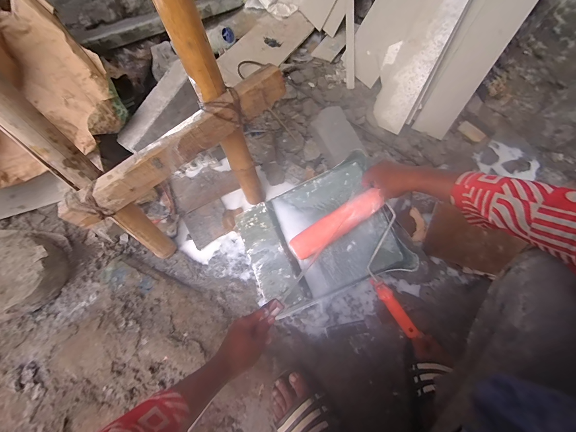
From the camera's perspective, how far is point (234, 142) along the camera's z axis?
1.893 ft

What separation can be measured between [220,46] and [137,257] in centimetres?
71.5

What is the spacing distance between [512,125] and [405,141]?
0.383m

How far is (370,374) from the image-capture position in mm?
594

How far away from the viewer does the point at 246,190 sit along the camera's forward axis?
2.336 feet

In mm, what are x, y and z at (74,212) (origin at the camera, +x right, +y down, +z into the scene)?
(-374, -7, 448)

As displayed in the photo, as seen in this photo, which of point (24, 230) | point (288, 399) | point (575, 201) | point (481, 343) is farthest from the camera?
point (24, 230)

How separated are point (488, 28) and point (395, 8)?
0.814ft

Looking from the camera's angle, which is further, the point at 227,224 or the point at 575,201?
the point at 227,224

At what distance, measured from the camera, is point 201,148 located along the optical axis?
0.492 meters

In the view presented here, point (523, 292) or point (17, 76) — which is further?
point (17, 76)

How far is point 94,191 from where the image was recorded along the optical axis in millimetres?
449

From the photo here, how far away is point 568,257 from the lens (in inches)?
11.97

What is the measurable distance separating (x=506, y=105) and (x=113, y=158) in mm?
1311

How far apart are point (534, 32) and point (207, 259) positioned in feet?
3.736

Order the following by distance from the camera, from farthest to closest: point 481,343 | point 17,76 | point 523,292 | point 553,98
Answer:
point 553,98 > point 17,76 > point 481,343 > point 523,292

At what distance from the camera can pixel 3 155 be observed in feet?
1.942

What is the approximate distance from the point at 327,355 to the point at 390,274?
0.872ft

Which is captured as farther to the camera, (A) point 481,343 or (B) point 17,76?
(B) point 17,76

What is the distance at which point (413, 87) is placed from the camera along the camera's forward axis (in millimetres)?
720

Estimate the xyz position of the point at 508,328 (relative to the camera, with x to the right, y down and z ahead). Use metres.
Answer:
(0.304, 0.155, 0.353)

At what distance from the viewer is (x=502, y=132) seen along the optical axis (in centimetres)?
83.9

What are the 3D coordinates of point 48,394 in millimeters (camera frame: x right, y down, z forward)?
(-563, 421, 603)
